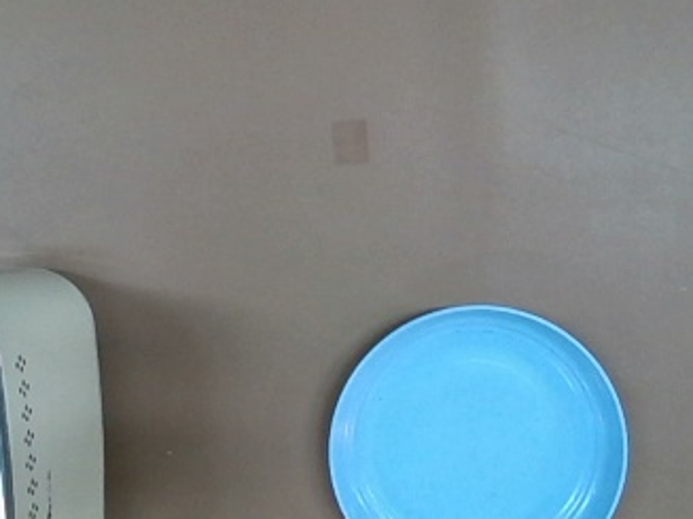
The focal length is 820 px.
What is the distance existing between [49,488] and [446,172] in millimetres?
323

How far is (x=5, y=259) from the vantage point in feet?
1.86

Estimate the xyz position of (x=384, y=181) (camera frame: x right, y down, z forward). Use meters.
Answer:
(0.025, -0.054, 0.568)

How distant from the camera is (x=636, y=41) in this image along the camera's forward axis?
0.57 metres

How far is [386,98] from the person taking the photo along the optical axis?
0.56m

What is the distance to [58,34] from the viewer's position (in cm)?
56.0

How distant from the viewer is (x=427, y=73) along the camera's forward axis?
56.5 centimetres

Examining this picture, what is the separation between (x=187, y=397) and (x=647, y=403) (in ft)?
1.05

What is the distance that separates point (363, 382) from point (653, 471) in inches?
8.38

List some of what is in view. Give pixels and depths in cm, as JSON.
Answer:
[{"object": "blue plate", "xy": [477, 445], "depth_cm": 56.9}, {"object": "toaster", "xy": [32, 458], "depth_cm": 42.5}]

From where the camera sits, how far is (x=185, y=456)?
22.57 inches

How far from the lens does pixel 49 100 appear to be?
56.2 centimetres

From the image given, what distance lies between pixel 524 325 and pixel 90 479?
0.30 meters

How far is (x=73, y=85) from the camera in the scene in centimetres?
56.1

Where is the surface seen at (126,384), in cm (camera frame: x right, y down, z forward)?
(-15.6, 8.8, 57.1)
